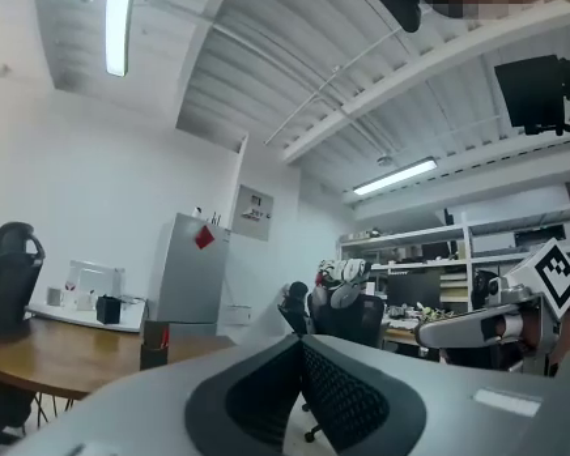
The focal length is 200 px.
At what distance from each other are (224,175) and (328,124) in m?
1.43

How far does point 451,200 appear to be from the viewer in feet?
8.79

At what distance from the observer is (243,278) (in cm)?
218.9

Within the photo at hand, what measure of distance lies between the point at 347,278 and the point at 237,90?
2.21 m

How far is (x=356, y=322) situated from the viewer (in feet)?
3.54

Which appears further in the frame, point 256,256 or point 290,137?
point 290,137

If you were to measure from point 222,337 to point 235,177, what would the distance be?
6.334 feet

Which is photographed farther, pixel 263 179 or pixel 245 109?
pixel 263 179

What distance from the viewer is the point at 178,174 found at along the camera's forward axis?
2.13m

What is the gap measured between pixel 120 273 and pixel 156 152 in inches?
59.03

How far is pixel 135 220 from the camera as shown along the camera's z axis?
178.1cm

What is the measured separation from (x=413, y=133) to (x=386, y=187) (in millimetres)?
1425

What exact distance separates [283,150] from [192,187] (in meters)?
1.43

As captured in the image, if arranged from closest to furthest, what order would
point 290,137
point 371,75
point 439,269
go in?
1. point 371,75
2. point 439,269
3. point 290,137

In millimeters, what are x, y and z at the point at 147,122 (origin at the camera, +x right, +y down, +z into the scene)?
(-1650, -1276, 1985)

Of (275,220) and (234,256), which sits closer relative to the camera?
(234,256)

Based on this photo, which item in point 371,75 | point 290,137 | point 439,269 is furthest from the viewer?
point 290,137

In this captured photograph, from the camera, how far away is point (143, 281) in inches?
67.56

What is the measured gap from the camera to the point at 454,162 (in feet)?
7.51

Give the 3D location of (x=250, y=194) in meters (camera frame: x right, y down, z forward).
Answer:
(-0.433, -0.426, 2.449)

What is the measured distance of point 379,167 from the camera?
2966mm

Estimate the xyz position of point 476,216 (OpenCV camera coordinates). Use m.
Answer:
(3.507, -0.282, 2.711)

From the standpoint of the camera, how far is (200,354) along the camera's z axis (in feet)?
2.27
